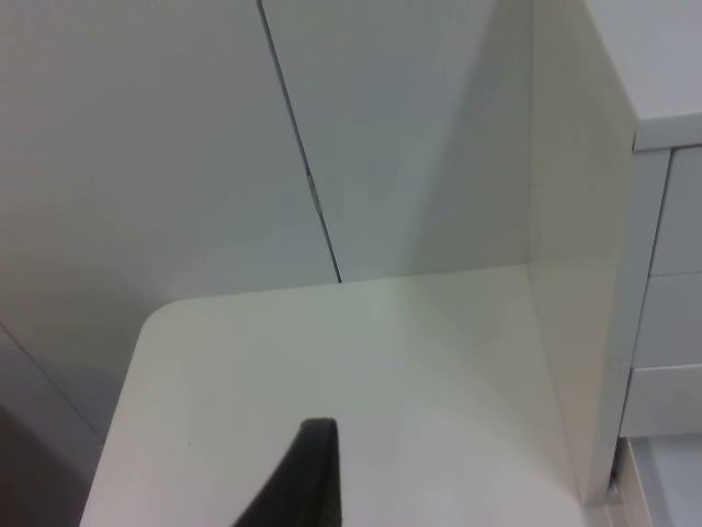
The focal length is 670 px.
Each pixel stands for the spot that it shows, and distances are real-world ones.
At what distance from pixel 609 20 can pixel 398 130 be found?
27.7 cm

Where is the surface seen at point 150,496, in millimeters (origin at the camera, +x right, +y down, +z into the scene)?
(-177, 191, 589)

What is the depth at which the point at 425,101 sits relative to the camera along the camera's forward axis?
56.4cm

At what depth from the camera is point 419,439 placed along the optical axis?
0.582 m

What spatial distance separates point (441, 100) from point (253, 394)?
1.059ft

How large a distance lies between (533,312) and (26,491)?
0.925m

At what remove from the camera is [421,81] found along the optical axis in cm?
55.0

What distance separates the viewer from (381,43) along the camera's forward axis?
526mm

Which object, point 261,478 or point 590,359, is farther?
point 261,478

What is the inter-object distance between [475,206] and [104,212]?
363 millimetres

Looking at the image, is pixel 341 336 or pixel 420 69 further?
pixel 341 336

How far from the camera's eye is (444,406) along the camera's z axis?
0.601 metres

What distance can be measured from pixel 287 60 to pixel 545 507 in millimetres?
403

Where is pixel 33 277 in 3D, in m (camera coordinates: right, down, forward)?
(-0.349, 0.001, 0.737)

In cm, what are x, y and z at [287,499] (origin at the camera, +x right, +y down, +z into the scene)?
(-0.9, 2.9, 8.9)

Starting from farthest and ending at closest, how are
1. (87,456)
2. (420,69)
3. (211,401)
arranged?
(87,456), (211,401), (420,69)

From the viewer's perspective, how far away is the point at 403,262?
27.94 inches

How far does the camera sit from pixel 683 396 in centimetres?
40.0

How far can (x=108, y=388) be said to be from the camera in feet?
2.945

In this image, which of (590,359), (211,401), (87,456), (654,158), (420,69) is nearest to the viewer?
(654,158)

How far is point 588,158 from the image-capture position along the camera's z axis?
36.0cm

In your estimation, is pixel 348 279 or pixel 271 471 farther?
pixel 348 279

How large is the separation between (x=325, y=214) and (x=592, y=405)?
329 mm
